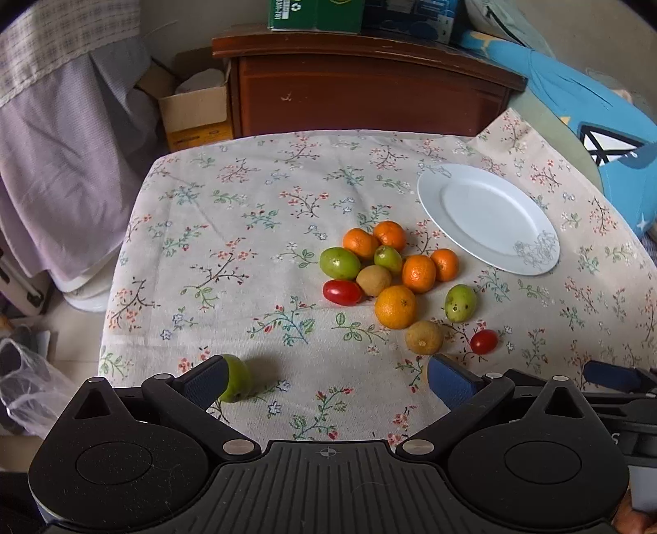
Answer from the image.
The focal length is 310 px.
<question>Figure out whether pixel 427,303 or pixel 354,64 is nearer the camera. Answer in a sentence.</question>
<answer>Comparing how far pixel 354,64 and pixel 427,303 are from the camera, the nearer is pixel 427,303.</answer>
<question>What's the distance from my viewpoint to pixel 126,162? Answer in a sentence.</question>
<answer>The distance between the camera and pixel 126,162 comes out to 40.8 cm.</answer>
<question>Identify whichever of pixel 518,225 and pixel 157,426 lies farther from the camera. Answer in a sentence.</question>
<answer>Of the pair pixel 518,225 and pixel 157,426, the one farther out is pixel 518,225.</answer>
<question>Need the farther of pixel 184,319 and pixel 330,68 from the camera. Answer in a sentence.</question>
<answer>Ranking pixel 184,319 and pixel 330,68 by depth, the farther comes out as pixel 330,68.</answer>
